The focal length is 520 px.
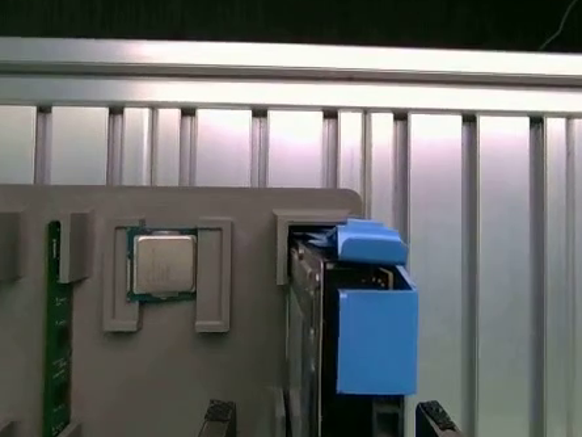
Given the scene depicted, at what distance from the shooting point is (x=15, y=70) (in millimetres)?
280

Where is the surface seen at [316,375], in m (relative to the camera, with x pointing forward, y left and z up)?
(0.138, -0.007, -0.041)

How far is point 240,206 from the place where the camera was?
0.909 ft

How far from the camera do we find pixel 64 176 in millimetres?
279

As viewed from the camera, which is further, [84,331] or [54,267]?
[84,331]

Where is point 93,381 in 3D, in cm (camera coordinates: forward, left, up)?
(27.5, 10.3, -8.5)

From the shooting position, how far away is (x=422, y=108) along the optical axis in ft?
0.946

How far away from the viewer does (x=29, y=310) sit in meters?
0.272

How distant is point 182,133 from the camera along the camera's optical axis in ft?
0.935

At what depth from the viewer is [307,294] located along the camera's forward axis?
0.535 ft

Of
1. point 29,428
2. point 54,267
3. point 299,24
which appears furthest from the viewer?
point 299,24

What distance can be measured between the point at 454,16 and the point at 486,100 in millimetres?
913

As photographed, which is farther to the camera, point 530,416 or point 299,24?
point 299,24

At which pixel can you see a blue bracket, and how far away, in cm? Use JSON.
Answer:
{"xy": [375, 328], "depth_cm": 13.1}

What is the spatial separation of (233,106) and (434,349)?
0.570 ft

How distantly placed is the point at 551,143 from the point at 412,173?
0.272ft

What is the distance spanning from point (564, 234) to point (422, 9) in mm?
923

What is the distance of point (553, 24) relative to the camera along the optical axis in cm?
110.7
